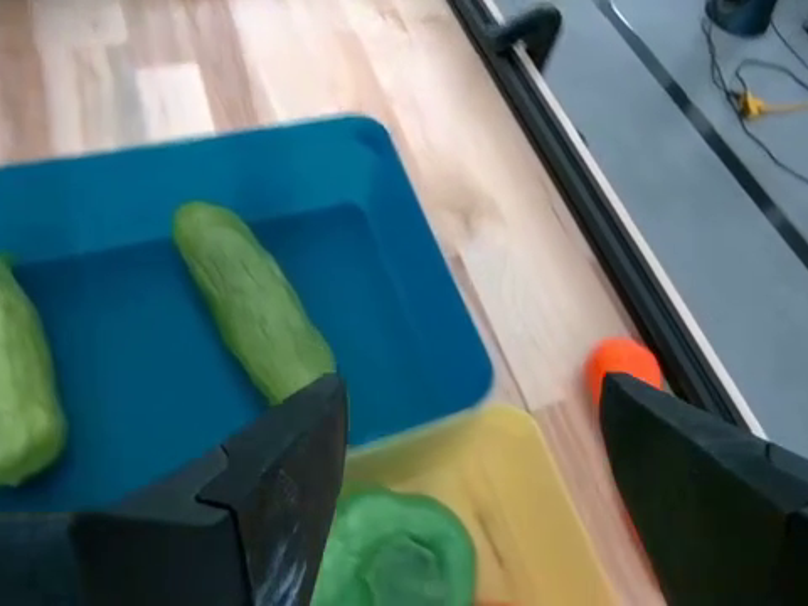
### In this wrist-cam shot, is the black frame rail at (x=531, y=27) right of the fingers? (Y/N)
Y

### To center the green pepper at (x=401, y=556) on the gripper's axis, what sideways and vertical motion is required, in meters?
left: 0.018 meters and down: 0.103 meters

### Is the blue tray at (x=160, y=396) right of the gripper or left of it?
left

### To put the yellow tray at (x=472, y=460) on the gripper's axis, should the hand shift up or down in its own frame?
down

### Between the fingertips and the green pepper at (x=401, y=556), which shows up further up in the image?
the fingertips

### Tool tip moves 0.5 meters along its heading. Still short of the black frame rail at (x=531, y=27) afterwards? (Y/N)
N

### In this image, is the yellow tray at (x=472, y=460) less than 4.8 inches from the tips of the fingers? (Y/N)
N

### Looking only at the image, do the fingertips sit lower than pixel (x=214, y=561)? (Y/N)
N

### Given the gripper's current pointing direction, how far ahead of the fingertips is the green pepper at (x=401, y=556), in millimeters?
61 millimeters

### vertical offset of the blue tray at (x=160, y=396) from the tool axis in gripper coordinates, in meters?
down: 0.092 meters

